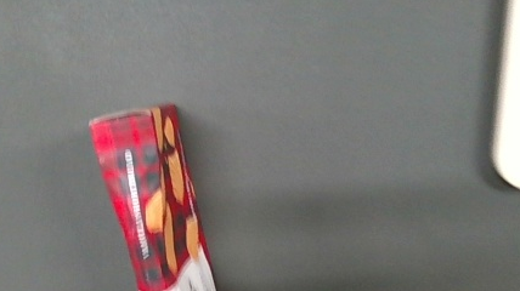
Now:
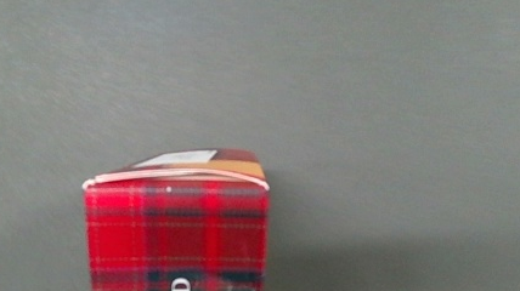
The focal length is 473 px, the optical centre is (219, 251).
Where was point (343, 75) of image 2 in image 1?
[277, 62]
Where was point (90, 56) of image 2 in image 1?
[121, 49]
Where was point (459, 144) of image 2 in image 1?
[350, 106]
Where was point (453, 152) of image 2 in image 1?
[346, 111]
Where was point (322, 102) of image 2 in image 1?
[264, 79]
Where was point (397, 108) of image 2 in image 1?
[311, 83]
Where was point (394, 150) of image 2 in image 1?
[308, 110]
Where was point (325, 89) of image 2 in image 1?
[265, 70]
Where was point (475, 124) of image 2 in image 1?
[360, 93]
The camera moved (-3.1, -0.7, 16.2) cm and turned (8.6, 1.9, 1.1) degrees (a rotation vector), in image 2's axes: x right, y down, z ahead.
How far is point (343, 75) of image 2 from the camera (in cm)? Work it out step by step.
Match in image 1: (277, 62)
Lens distortion: small
With the camera's turn undone = (277, 62) rotated by (-8.6, -1.9, -1.1) degrees = (256, 140)
Shift in x = 256 - 343 = -87 px
Pixels from centre = 256 - 219 = 37 px
Depth = (focal length * move right - pixels from centre * move ahead) / shift = (473 * (-3.1) - 37 * 16.2) / (-87) = (-1466.3 - 599.4) / (-87) = -2065.7 / (-87) = 23.7 cm
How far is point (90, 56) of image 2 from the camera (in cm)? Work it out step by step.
Match in image 1: (121, 49)
Lens distortion: small
With the camera's turn undone = (121, 49) rotated by (-8.6, -1.9, -1.1) degrees = (107, 129)
Shift in y = 129 - 56 = 73 px
Pixels from centre = 129 - 251 = -122 px
Depth = (focal length * move down - pixels from centre * move ahead) / shift = (473 * (-0.7) - (-122) * 16.2) / 73 = (-331.1 - (-1976.4)) / 73 = 1645.3 / 73 = 22.5 cm
